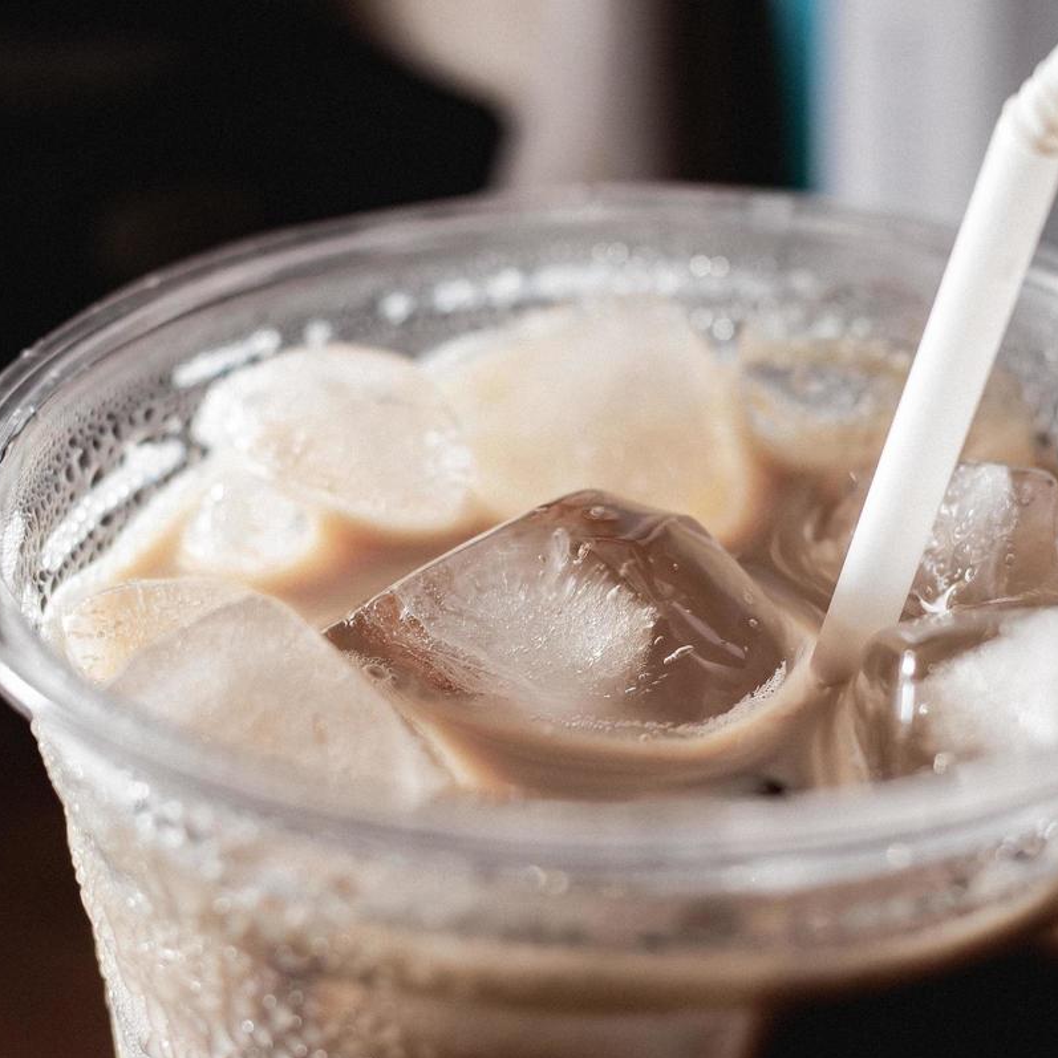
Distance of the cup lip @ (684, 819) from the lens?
Estimated at 8.2 in.

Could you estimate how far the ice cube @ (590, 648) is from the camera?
Close to 10.1 in.

